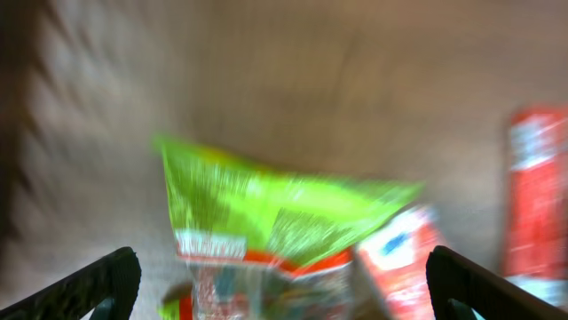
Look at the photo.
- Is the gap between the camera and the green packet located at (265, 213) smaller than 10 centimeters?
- No.
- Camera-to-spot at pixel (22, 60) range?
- 19.2 centimeters.
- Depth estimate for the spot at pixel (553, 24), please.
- 21.8 centimeters.
